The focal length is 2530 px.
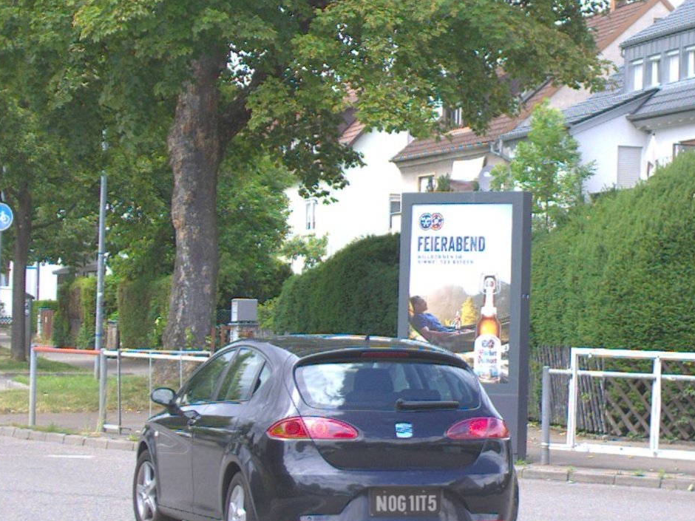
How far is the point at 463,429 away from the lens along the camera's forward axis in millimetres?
14663

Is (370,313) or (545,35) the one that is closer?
(545,35)

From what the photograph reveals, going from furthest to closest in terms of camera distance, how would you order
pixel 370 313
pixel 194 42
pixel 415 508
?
pixel 370 313
pixel 194 42
pixel 415 508

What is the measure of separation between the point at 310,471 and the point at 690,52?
54.5 metres

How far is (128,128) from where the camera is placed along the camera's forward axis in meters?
40.3

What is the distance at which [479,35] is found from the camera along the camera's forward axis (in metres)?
34.6

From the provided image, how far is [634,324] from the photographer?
88.3ft

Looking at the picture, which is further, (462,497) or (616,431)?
(616,431)

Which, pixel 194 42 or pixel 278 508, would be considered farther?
pixel 194 42

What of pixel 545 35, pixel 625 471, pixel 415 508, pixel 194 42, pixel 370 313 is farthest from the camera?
pixel 370 313

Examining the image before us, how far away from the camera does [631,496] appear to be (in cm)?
2205

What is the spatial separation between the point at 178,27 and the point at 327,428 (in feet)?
59.8

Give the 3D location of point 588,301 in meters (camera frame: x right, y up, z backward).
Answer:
(2.69, -0.46, -28.18)

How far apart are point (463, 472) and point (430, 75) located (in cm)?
1876

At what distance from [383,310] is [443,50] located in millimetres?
7065

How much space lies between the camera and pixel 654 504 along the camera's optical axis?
842 inches

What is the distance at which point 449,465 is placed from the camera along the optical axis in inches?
576

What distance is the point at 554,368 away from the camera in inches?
1164

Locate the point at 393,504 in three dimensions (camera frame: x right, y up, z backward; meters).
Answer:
(0.26, -1.38, -14.36)

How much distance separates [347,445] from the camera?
1496 centimetres

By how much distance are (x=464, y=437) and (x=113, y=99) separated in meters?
25.9

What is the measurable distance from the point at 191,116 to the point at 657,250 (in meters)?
15.4

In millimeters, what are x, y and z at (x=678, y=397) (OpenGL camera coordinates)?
(3015, -1246, -23113)
